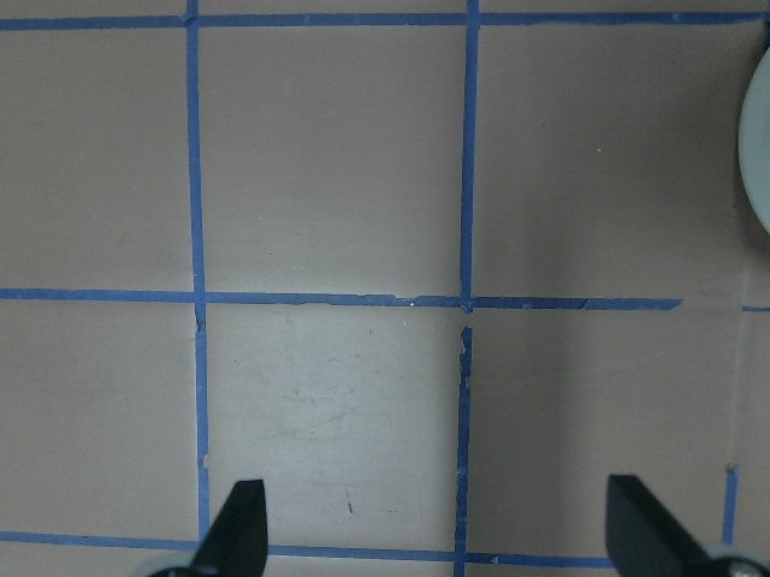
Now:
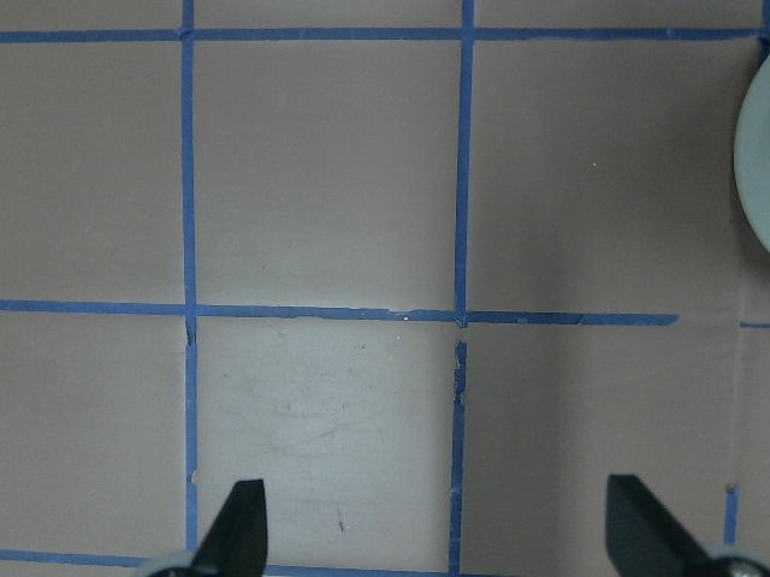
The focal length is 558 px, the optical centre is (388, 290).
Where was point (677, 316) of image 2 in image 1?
[680, 301]
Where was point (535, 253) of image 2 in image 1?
[540, 238]
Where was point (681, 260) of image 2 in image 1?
[685, 245]
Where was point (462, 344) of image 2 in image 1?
[468, 329]
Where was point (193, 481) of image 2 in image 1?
[204, 464]
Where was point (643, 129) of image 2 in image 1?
[648, 114]
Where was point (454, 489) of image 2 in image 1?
[460, 471]
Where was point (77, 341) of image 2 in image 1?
[88, 329]
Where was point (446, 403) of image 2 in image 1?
[452, 387]
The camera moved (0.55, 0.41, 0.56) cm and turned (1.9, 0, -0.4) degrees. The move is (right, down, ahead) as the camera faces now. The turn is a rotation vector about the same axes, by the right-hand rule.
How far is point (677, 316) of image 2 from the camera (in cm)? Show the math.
Same point in image 1: (680, 301)
Lens distortion: small
Without the rotation = (680, 301) rotated by (-1.9, 0, 0.4) degrees = (680, 322)
Shift in y = 322 − 316 = 6 px, too small to triangulate
Depth by eye ≈ 47.7 cm
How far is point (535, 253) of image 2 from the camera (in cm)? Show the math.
Same point in image 1: (540, 238)
Lens distortion: small
Without the rotation = (540, 238) rotated by (-1.9, 0, 0.4) degrees = (540, 258)
Shift in x = 540 − 535 = 5 px, too small to triangulate
Depth by eye ≈ 47.9 cm
